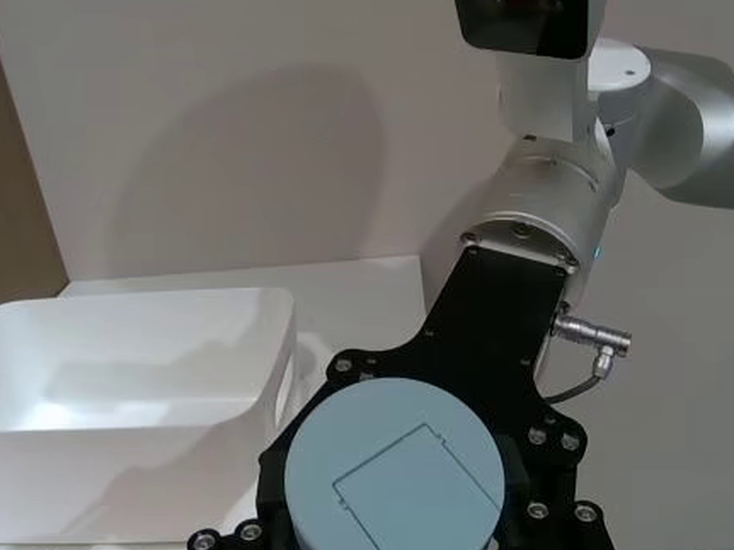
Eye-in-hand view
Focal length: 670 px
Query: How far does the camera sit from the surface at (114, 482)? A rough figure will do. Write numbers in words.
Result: four hundred sixty-four millimetres
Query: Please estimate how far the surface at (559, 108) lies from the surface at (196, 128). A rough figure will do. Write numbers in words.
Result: six hundred seventy-one millimetres
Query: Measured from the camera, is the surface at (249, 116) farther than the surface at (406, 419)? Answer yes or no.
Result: yes
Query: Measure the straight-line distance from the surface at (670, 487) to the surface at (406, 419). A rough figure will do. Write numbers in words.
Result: one thousand one hundred eight millimetres
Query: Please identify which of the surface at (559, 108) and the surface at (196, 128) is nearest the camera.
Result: the surface at (559, 108)
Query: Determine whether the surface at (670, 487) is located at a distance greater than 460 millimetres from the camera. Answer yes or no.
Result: yes
